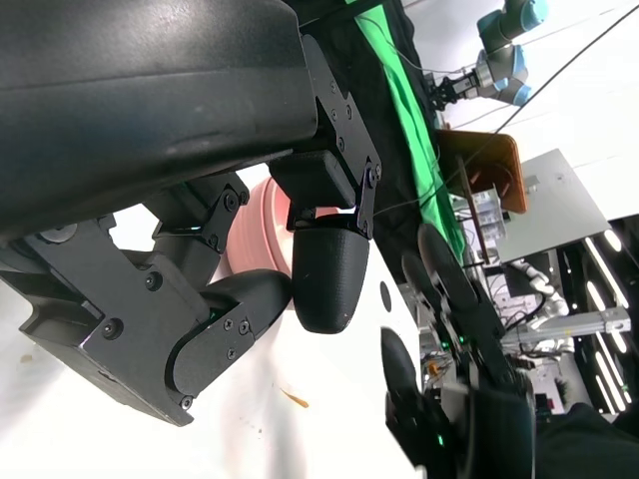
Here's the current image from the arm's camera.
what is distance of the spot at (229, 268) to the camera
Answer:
roughly 0.324 m
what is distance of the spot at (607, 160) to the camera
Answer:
roughly 2.301 m
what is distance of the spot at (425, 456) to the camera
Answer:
roughly 0.249 m
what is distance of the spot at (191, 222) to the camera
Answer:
roughly 0.127 m
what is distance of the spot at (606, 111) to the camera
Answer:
roughly 2.140 m
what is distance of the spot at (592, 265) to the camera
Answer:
roughly 3.937 m
